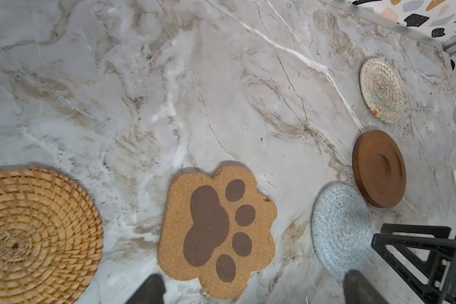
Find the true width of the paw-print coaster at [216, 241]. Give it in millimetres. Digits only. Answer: 116
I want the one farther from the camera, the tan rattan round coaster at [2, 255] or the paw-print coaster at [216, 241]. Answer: paw-print coaster
